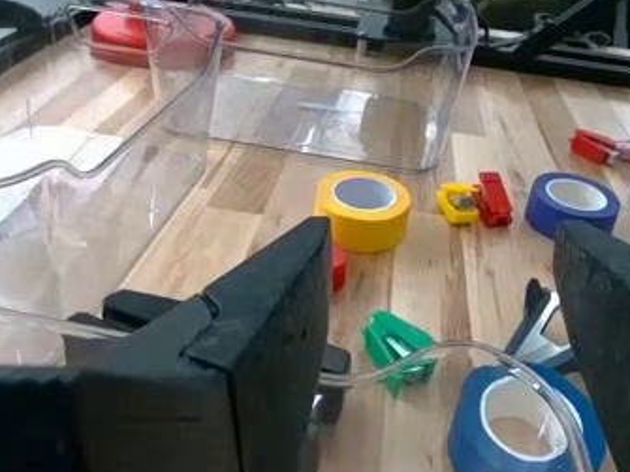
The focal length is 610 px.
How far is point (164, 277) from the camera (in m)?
0.318
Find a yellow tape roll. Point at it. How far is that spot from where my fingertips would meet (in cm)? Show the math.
Where the fingertips would meet: at (448, 259), depth ~ 11.0 cm
Yellow tape roll: at (363, 202), depth ~ 38.5 cm
Forward = object depth - fingertip depth = 38.5 - 11.0 = 27.5 cm
Right of the fingertips ~ -2.8 cm
Down from the fingertips ~ 1.2 cm
Distance = sqrt(forward**2 + right**2 + down**2) = sqrt(27.5**2 + (-2.8)**2 + 1.2**2) = 27.7 cm
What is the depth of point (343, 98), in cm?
54.8
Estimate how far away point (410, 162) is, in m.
0.464
